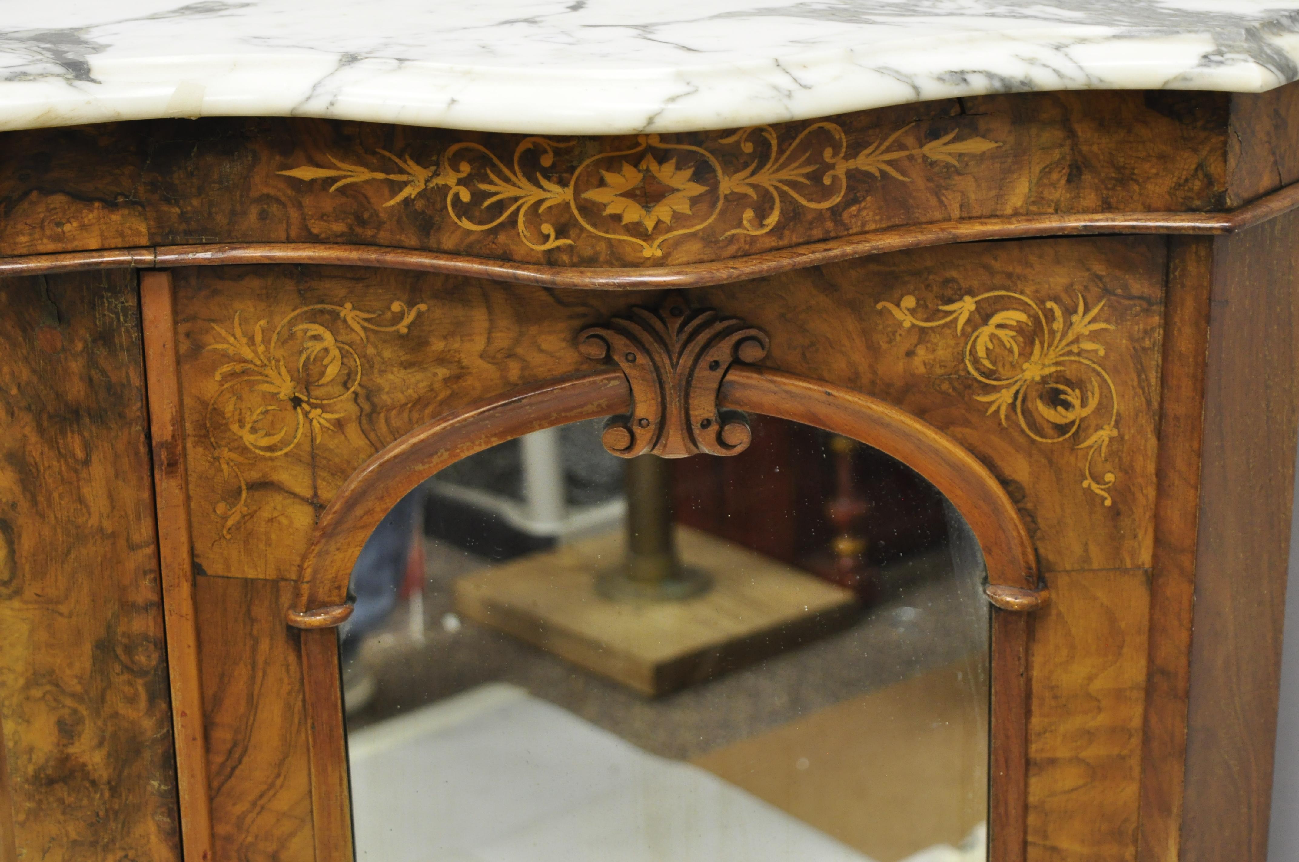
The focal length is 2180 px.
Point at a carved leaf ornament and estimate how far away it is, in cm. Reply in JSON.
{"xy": [676, 378], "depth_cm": 122.2}
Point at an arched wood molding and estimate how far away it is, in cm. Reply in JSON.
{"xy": [617, 396], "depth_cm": 123.3}
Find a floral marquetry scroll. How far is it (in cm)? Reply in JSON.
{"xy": [647, 183], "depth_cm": 112.2}
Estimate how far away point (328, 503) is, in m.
1.25
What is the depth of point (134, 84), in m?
1.11
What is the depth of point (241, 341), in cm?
122.5
